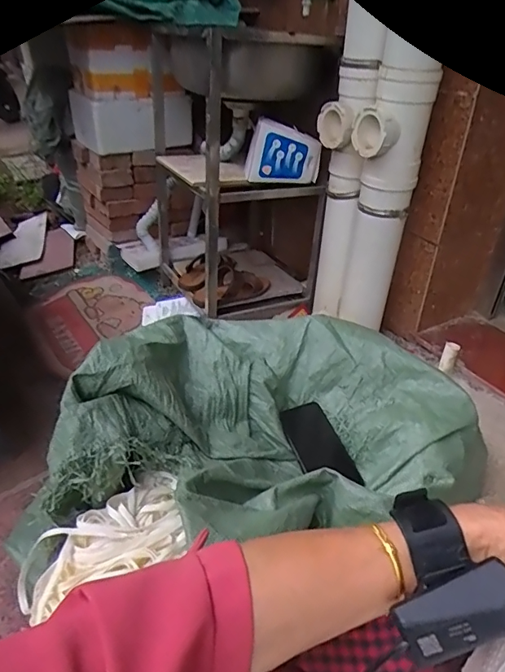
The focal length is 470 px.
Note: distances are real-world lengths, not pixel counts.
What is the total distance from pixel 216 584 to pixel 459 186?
976mm

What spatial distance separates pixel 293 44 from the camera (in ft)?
3.357

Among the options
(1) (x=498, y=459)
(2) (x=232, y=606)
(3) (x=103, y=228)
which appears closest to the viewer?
(2) (x=232, y=606)

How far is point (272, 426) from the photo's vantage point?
713 millimetres

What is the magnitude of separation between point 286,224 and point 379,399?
956 millimetres

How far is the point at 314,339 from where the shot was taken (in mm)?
793

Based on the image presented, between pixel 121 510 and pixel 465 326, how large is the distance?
3.340 ft

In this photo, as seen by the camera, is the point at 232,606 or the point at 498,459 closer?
the point at 232,606

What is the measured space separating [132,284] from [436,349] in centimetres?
94.7

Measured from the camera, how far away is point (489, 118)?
3.041 ft

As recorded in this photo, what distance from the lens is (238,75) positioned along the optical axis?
1058 mm

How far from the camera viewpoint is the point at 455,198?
1010mm

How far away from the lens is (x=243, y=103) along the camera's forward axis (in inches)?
45.55

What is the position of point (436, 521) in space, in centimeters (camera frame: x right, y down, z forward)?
(11.4, 11.6, 29.2)

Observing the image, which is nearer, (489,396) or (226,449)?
(226,449)

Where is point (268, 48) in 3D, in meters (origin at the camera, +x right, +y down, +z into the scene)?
(0.035, -0.630, 1.031)

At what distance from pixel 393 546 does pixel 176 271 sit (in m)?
1.304

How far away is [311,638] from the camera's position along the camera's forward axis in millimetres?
279

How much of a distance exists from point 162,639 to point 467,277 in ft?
3.793

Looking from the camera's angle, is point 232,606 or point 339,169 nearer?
point 232,606

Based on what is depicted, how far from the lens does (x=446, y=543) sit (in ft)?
0.943

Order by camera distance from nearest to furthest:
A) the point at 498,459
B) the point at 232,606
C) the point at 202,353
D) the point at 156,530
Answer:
the point at 232,606, the point at 156,530, the point at 202,353, the point at 498,459

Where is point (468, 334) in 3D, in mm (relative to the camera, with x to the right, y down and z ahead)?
(554, -3, 1208)
